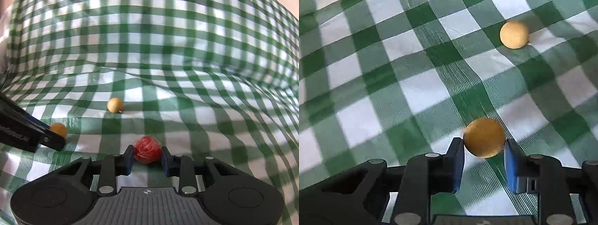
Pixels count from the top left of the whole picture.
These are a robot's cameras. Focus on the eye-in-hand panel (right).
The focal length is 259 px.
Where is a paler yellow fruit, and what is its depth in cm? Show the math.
Pixel: (514, 34)
Edge pixels: (499, 34), (529, 34)
Size in pixels = 529 - 499 = 30 px
Actual size ≈ 2.7 cm
Depth = focal length * actual size / size in pixels = 259 * 2.7 / 30 = 23.3 cm
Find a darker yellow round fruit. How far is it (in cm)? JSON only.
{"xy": [484, 137], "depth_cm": 14.3}
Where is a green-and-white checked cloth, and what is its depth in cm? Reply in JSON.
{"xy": [389, 6], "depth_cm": 25.3}
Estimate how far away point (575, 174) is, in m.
0.10
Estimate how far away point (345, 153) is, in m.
0.18
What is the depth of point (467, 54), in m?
0.23
